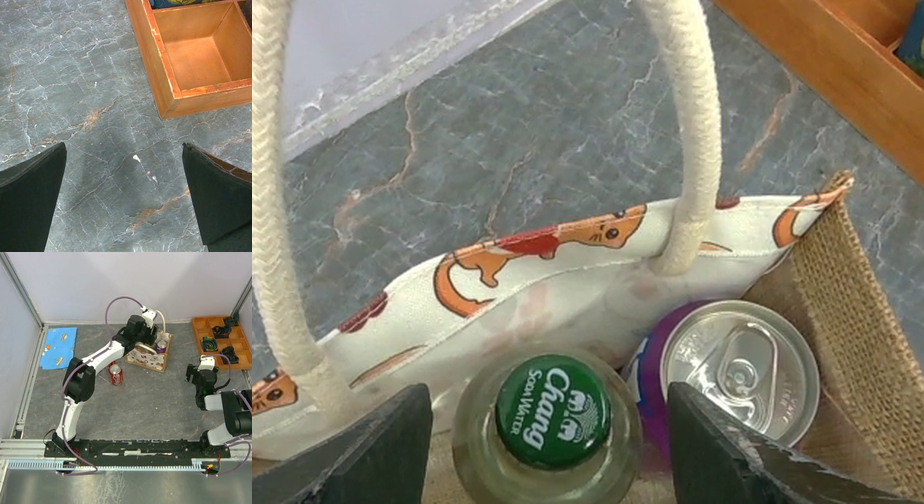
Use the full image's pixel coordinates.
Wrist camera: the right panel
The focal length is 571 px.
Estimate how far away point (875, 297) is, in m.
0.16
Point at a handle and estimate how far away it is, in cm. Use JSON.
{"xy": [261, 193], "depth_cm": 11.4}
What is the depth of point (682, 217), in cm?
16.5
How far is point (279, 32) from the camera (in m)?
0.10
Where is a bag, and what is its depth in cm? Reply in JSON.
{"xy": [517, 287], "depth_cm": 18.5}
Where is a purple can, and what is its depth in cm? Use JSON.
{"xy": [741, 367], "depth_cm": 18.8}
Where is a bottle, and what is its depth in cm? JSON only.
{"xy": [547, 487], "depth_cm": 15.8}
